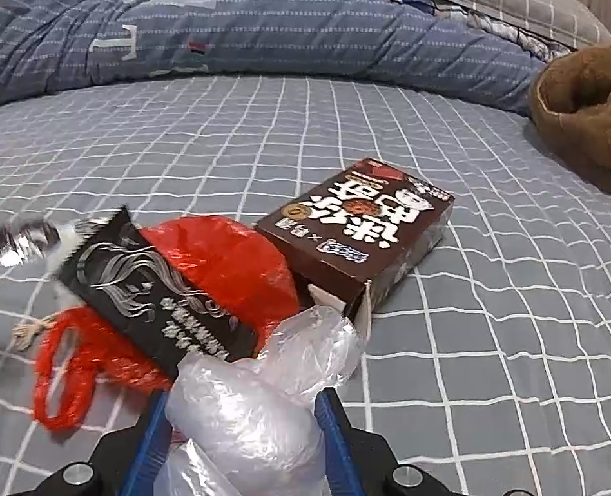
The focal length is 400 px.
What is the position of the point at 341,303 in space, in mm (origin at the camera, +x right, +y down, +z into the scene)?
(21, 32, 230)

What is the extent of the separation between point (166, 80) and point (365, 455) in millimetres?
912

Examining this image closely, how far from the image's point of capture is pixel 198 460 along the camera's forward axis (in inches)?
3.17

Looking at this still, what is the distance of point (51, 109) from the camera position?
0.698m

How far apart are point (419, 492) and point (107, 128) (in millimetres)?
658

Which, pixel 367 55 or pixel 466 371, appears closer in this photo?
pixel 466 371

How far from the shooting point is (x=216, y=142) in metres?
0.507

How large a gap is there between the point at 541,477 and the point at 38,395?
0.915 ft

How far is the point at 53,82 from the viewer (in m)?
0.779

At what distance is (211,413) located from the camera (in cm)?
8.8

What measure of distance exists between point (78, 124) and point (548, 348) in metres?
0.738

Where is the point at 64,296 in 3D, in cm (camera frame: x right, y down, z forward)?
(-16.1, 2.9, 23.0)

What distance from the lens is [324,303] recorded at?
235 millimetres

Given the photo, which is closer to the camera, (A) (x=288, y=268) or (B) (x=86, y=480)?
(B) (x=86, y=480)

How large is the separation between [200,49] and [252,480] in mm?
864

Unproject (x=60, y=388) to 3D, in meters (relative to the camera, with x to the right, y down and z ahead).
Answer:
(-0.150, 0.084, 0.199)

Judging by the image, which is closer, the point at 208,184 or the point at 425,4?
the point at 208,184

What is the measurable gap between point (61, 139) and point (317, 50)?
0.530m

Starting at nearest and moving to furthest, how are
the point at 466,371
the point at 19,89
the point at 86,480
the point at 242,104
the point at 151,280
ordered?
the point at 86,480 < the point at 151,280 < the point at 466,371 < the point at 242,104 < the point at 19,89

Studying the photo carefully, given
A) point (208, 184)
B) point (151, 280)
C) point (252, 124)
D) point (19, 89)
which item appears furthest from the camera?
point (19, 89)

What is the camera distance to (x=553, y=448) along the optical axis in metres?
0.187

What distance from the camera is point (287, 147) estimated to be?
50.0 centimetres

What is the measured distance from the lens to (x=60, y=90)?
806mm
